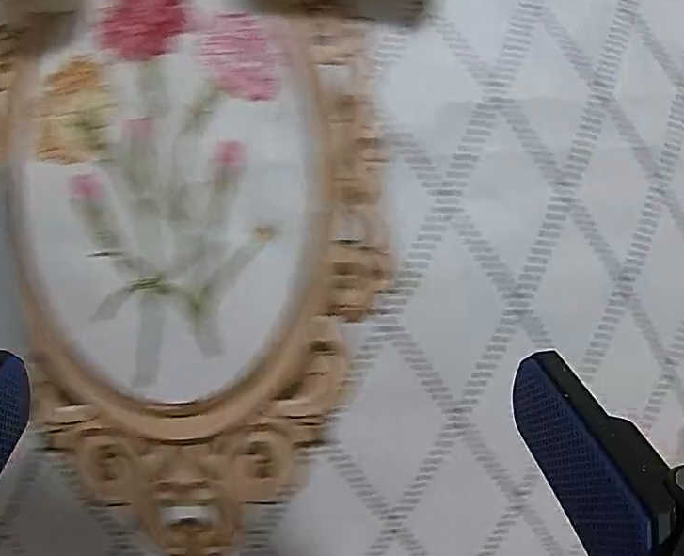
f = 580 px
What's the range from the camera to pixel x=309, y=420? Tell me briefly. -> The camera is 265 mm from pixel x=309, y=420.
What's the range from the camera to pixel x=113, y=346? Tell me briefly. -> The camera is 250 mm from pixel x=113, y=346.
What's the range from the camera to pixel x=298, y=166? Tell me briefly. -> The camera is 260 mm from pixel x=298, y=166.
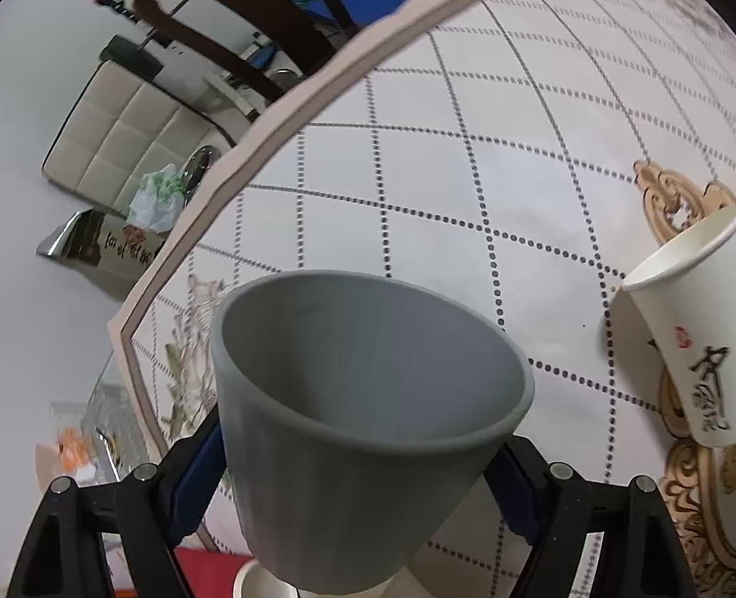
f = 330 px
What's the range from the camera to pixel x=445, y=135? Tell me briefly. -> The camera is 190 mm from pixel x=445, y=135.
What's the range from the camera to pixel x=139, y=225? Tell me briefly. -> The camera is 663 mm from pixel x=139, y=225.
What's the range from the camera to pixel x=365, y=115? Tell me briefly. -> The camera is 215 mm from pixel x=365, y=115.
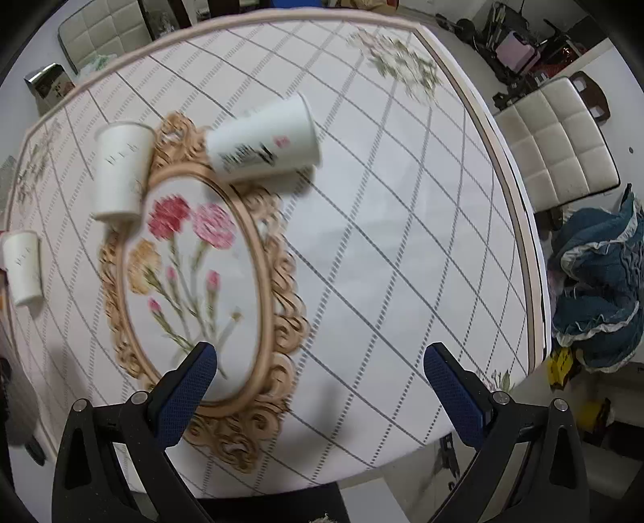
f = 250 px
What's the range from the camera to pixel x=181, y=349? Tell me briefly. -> The camera is 198 mm from pixel x=181, y=349.
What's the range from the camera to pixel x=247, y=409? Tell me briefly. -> The camera is 202 mm from pixel x=247, y=409.
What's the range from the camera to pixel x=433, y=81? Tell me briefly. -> The camera is 261 mm from pixel x=433, y=81.
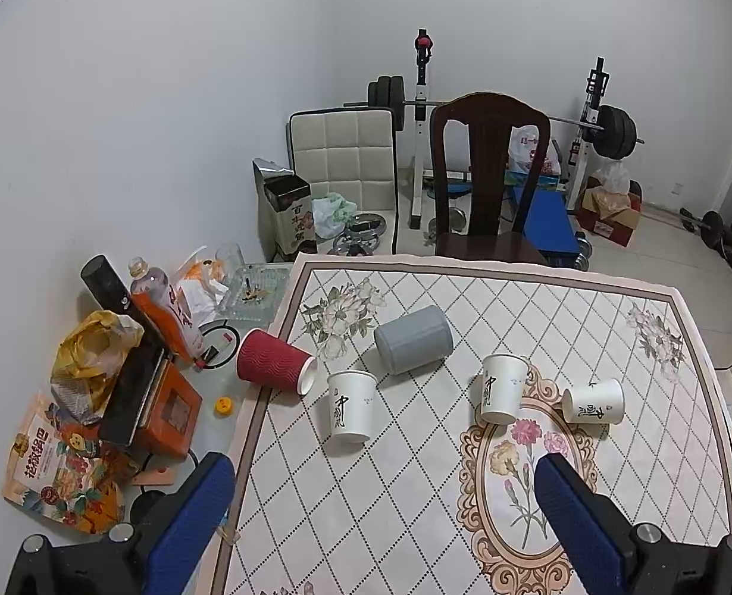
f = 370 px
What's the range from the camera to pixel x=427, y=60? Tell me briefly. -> The camera is 1664 mm from pixel x=427, y=60.
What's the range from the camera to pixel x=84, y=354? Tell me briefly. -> The camera is 416 mm from pixel x=84, y=354.
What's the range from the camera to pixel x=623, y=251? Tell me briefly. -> The camera is 1843 mm from pixel x=623, y=251.
